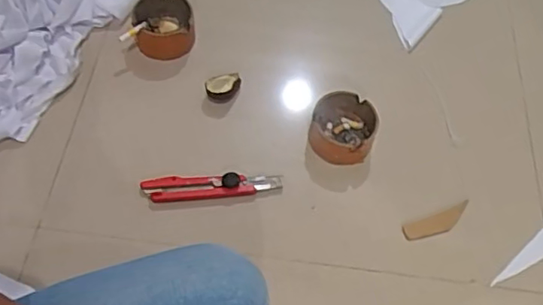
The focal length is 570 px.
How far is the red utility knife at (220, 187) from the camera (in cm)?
67.7
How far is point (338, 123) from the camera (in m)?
0.700
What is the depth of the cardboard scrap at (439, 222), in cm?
68.6
